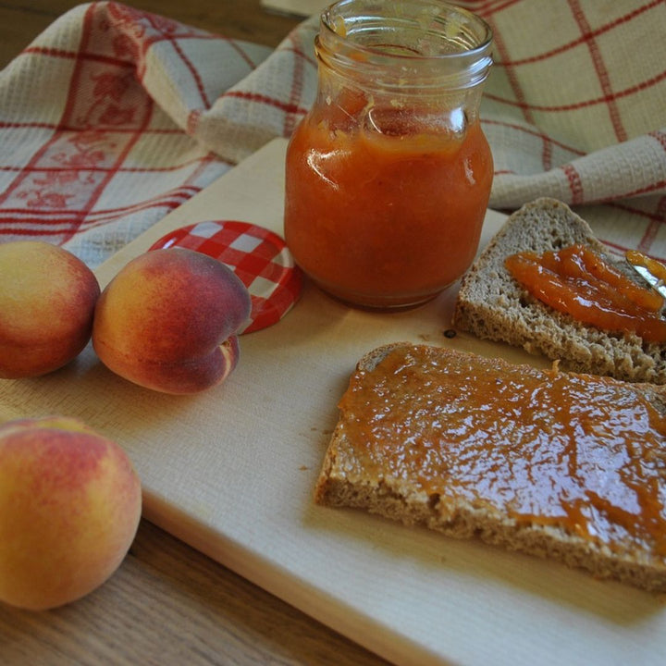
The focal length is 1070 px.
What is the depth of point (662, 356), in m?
0.424
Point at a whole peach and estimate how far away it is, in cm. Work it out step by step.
Position in the image: (170, 320)
Edge pixels: (94, 346), (248, 294)
Apparent span = √((248 - 94)² + (346 - 294)²) = 163 px
Real span ≈ 5.7 cm
Distance from the camera = focal length × real span / apparent span = 1070 × 5.7 / 163 = 37.4 cm
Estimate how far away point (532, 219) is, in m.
0.481
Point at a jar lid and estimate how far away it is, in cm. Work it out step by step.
Position in the image: (247, 265)
Edge pixels: (193, 224), (297, 300)
Apparent span = √((297 - 193)² + (300 - 224)²) = 129 px
Real span ≈ 5.5 cm
Distance from the camera = focal length × real span / apparent span = 1070 × 5.5 / 129 = 45.6 cm
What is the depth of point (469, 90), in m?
0.403
